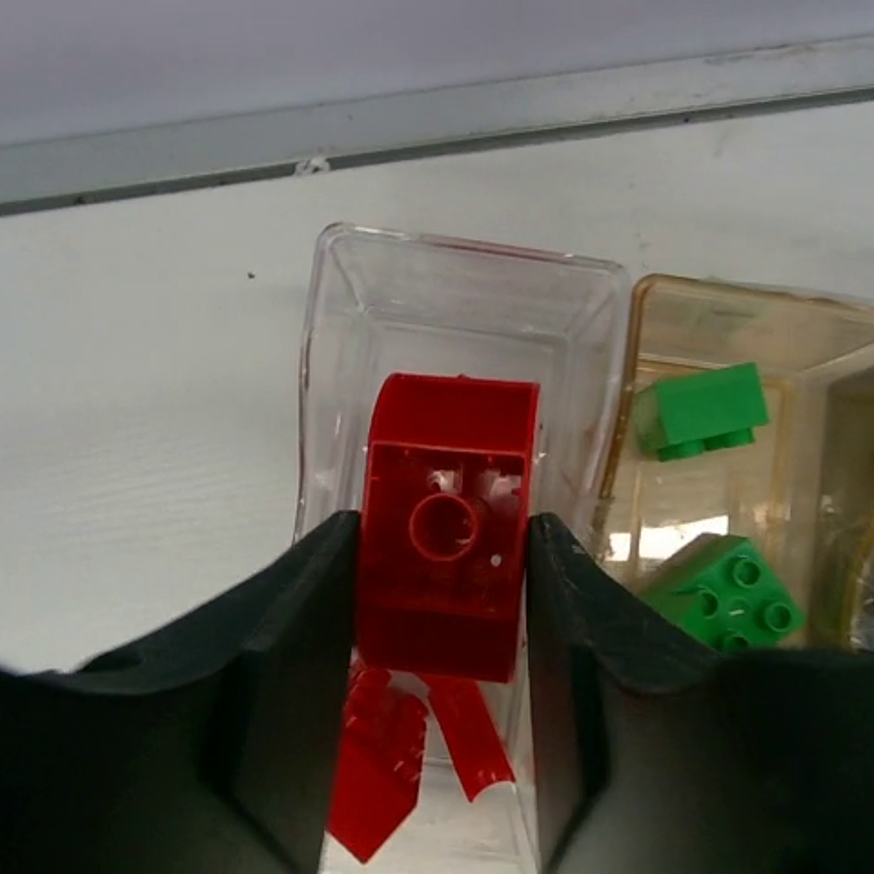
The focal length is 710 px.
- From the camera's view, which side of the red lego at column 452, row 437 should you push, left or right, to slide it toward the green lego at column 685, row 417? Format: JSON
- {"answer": "left"}
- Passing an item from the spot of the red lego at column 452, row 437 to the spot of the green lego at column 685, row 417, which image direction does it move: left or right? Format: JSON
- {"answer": "right"}
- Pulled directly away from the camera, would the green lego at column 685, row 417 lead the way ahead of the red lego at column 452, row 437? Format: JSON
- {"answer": "yes"}
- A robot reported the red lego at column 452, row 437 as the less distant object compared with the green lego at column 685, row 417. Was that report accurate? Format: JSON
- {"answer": "yes"}
